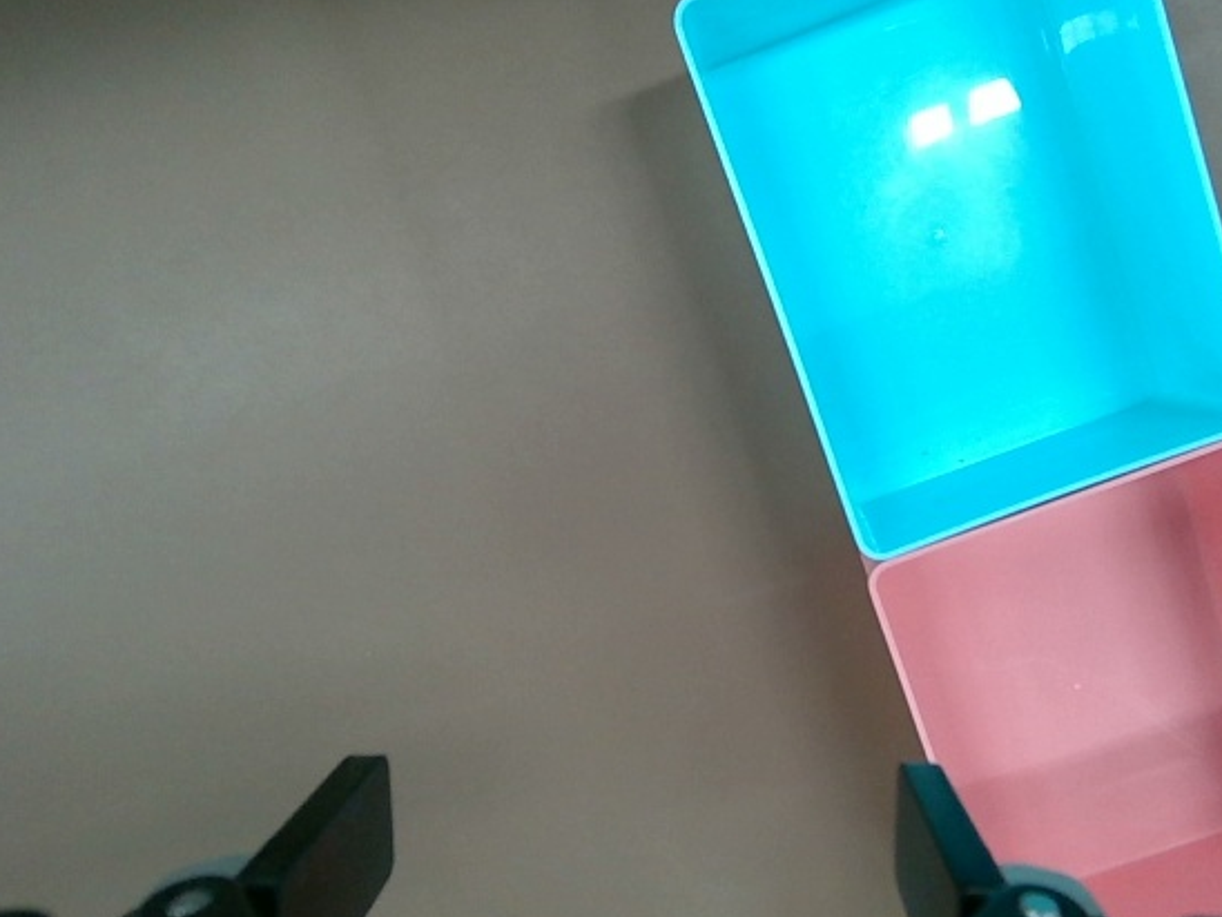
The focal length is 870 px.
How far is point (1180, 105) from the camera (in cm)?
45.5
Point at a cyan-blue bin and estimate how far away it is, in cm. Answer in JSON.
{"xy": [948, 108], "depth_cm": 55.3}
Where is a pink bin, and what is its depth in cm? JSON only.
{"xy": [1111, 652], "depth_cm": 60.5}
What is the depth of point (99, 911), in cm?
63.3
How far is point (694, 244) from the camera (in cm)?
56.3
